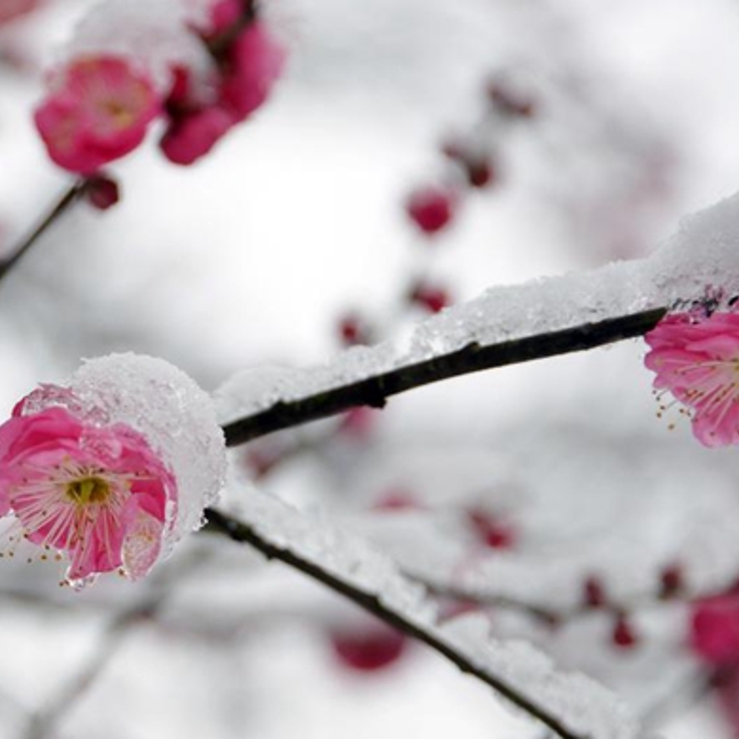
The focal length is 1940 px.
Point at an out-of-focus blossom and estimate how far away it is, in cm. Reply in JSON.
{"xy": [97, 112], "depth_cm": 29.0}
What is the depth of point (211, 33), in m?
0.309
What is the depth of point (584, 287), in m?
0.232
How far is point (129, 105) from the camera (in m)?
0.292
